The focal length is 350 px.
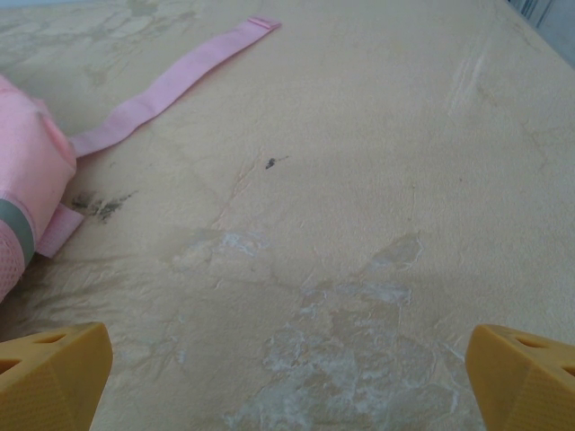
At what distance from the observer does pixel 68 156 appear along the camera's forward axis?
0.590 ft

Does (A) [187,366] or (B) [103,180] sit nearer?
(A) [187,366]

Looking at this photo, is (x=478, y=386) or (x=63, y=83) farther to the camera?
(x=63, y=83)

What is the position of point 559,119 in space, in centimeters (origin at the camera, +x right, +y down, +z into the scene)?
(16.9, -5.8, 21.7)

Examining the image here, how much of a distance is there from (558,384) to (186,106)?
0.782 ft

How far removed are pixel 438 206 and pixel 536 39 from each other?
196 millimetres

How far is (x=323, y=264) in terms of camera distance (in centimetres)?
16.7

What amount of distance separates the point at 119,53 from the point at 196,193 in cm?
17.6

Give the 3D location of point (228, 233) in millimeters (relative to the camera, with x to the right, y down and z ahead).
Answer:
(-29, 10, 180)

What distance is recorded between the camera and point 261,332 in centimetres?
14.9

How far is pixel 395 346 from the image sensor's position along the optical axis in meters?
0.143

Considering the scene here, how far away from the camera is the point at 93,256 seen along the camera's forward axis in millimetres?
176

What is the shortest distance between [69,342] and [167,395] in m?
0.071

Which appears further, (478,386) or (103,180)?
(103,180)

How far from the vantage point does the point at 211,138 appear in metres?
0.222

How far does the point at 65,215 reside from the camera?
18.5 centimetres

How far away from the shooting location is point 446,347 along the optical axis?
14.2 centimetres

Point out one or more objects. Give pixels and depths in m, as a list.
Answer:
- loose strap [171,84]: 0.254 m
